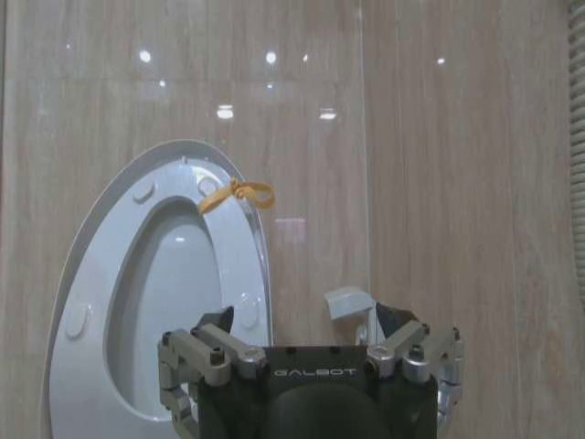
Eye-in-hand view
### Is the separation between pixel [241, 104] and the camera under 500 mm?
no

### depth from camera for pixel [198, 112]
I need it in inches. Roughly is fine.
about 36 in

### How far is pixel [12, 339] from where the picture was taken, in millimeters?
about 825 mm

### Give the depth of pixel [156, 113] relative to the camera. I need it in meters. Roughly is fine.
about 0.91 m

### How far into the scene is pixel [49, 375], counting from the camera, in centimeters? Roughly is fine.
about 51 cm

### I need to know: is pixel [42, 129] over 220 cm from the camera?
no

